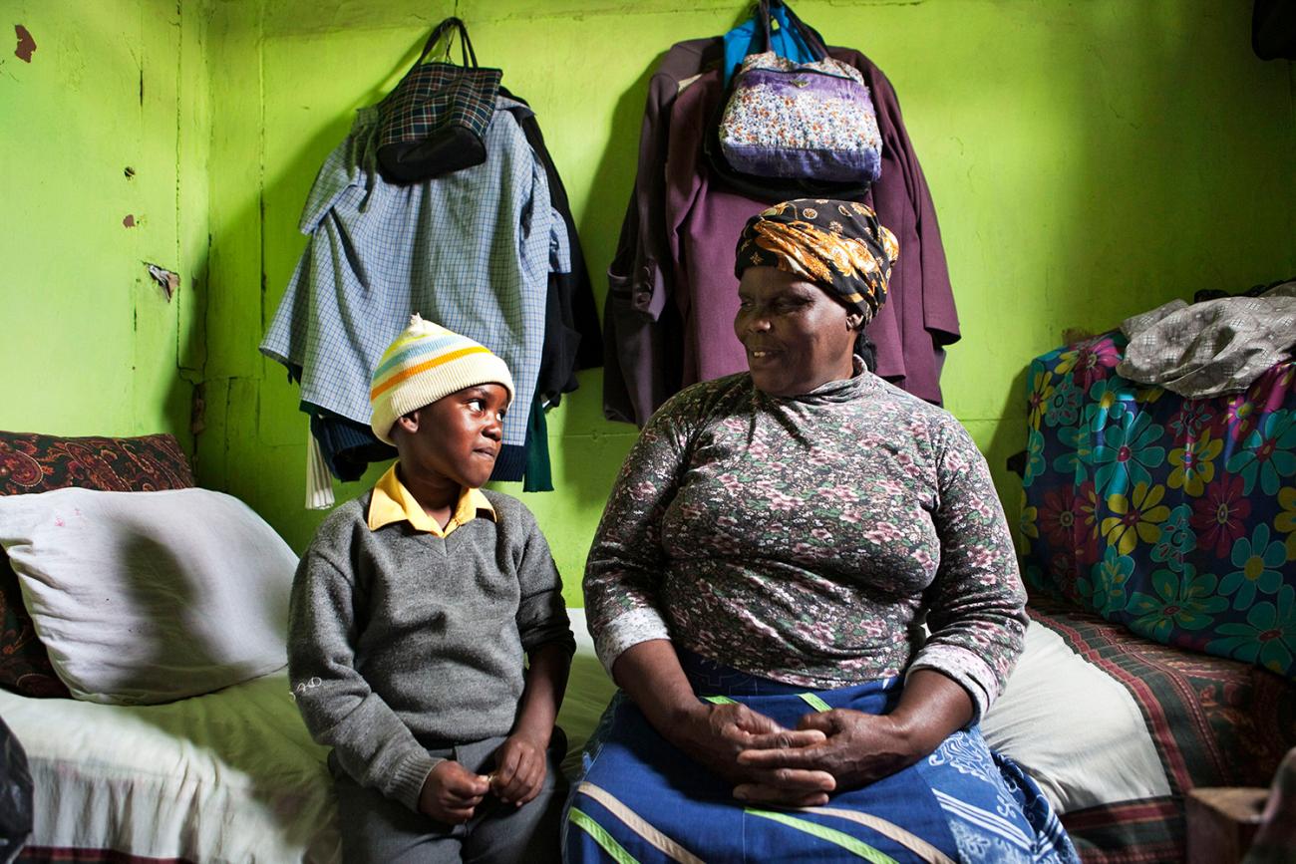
- range to the boy's sleeve @ (x=345, y=687): 1.27 metres
- range to the striped knit hat @ (x=429, y=372): 1.42 metres
- range to the floral patterned top @ (x=810, y=538): 1.31 metres
- range to the surface at (x=190, y=651): 1.62 metres
- range to the surface at (x=953, y=517): 1.36 metres
- range to the surface at (x=517, y=601): 1.42 metres
